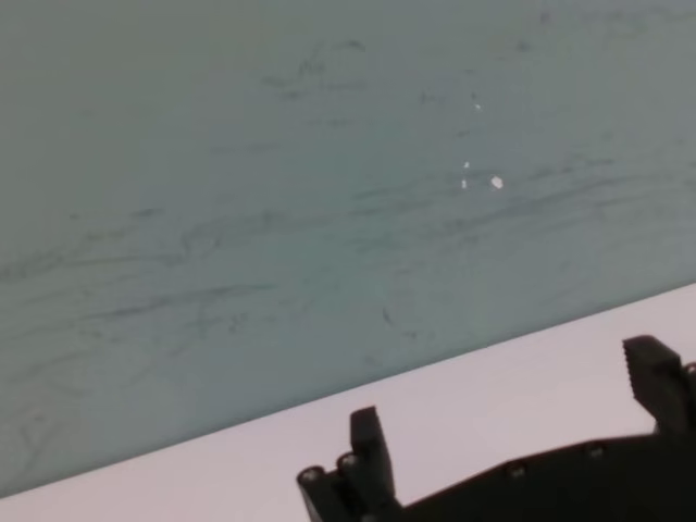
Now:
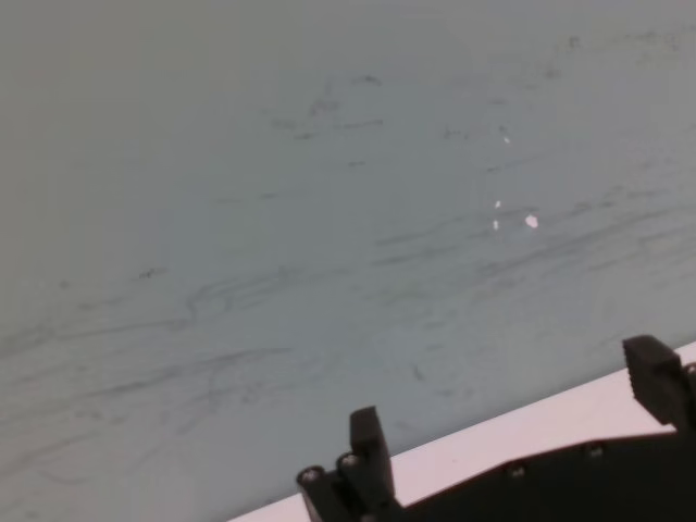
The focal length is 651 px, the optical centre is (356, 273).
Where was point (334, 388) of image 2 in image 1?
[310, 324]
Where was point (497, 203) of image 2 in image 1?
[466, 164]
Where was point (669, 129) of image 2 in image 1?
[630, 104]
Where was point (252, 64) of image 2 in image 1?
[247, 25]
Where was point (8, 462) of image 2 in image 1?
[17, 372]
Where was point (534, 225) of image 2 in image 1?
[499, 186]
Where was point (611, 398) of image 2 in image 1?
[558, 345]
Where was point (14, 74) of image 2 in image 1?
[32, 24]
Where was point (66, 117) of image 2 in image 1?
[77, 66]
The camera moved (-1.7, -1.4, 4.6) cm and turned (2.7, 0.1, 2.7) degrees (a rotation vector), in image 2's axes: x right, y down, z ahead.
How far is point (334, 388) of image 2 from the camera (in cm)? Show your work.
In image 1: (310, 324)
Lens distortion: small
Corrected for the turn = (310, 324) rotated by (-2.7, -0.1, -2.7) degrees = (312, 357)
Parallax in y = 357 − 388 = -31 px
Pixels from centre = 357 − 273 = 84 px
Depth = (focal length × move down − pixels from centre × move ahead) ÷ parallax = (651 × (-1.4) − 84 × 4.6) ÷ (-31) = (-911.4 − 386.4) ÷ (-31) = -1297.8 ÷ (-31) = 41.9 cm
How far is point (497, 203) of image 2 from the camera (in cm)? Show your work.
In image 1: (466, 164)
Lens distortion: small
Corrected for the turn = (466, 164) rotated by (-2.7, -0.1, -2.7) degrees = (460, 190)
Parallax in x = 460 − 497 = -37 px
Pixels from centre = 460 − 356 = 104 px
Depth = (focal length × move right − pixels from centre × move ahead) ÷ parallax = (651 × (-1.7) − 104 × 4.6) ÷ (-37) = (-1106.7 − 478.4) ÷ (-37) = -1585.1 ÷ (-37) = 42.8 cm
